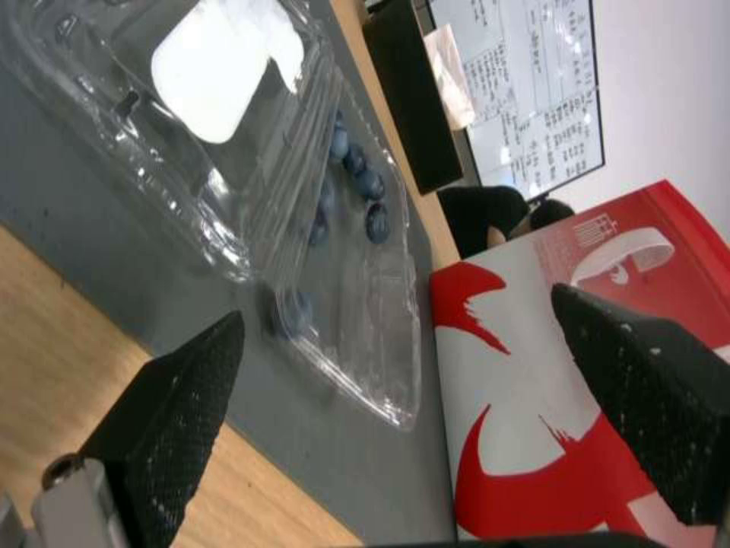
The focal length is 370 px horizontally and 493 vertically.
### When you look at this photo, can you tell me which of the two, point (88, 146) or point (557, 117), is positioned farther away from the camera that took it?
point (557, 117)

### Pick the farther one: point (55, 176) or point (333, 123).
point (333, 123)

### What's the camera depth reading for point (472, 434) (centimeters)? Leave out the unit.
38.3

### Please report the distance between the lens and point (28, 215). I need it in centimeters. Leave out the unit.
10.3

